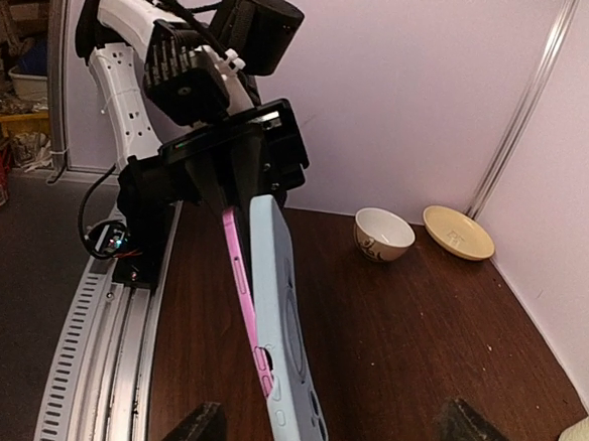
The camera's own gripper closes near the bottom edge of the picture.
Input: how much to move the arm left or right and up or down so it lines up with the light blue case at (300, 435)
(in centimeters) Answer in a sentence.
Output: The lateral and vertical move bringing the gripper in line with the light blue case is 1.3cm left and 4.6cm down.
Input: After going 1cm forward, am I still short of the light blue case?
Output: yep
